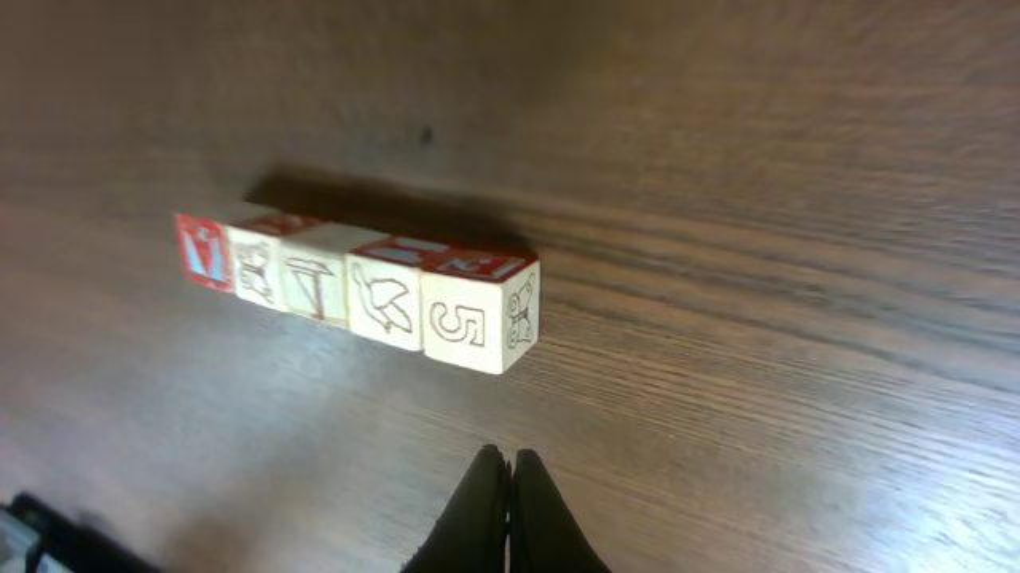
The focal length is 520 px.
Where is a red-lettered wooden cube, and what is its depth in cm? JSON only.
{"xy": [480, 285], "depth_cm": 15.4}
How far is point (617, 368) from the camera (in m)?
0.175
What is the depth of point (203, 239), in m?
0.207
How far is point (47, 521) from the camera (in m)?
0.488
